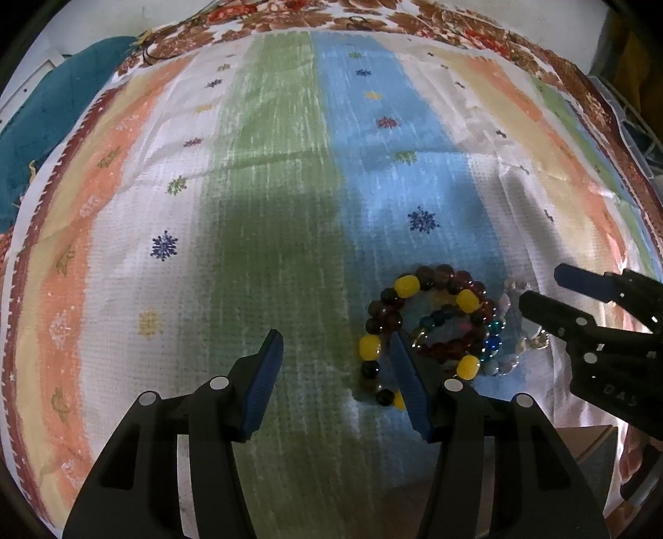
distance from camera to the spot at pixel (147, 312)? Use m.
Approximately 0.131 m.
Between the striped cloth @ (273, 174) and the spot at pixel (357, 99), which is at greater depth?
The spot at pixel (357, 99), by depth.
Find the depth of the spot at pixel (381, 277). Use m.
About 0.155 m from the camera.
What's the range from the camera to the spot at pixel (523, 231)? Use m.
Somewhere near 0.169 m.
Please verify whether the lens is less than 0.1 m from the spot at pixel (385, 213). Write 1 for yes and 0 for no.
0
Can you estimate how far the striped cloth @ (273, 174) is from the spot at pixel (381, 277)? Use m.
0.111 m or so.
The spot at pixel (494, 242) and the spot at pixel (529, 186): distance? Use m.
roughly 0.098 m
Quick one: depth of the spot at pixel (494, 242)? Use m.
I'd estimate 0.164 m.
